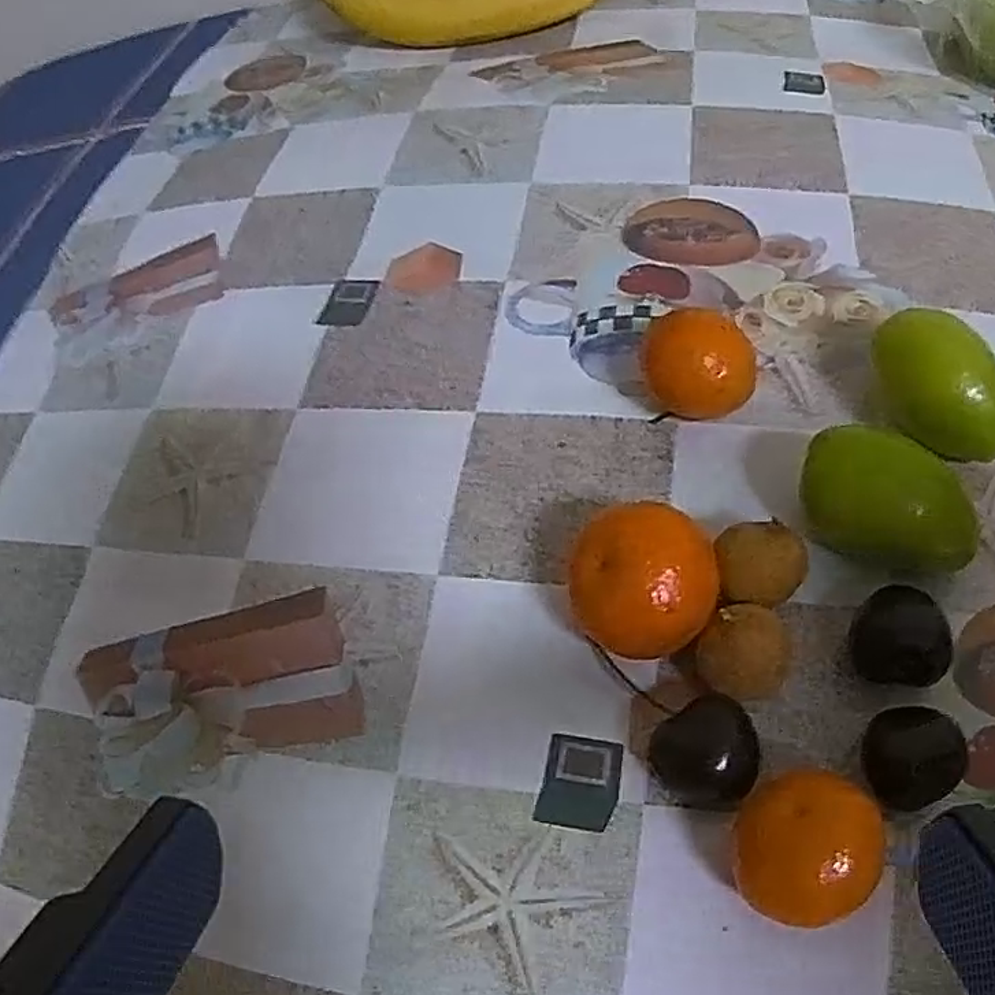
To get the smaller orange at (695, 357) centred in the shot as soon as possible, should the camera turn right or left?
Right.

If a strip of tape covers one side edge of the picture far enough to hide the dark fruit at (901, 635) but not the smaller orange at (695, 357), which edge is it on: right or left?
Right.

